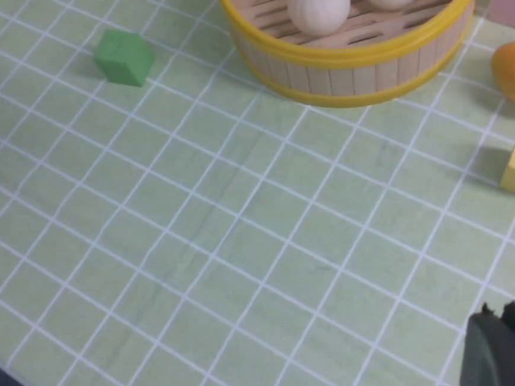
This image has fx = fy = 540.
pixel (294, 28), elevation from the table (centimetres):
4
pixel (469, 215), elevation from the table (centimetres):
0
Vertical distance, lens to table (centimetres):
39
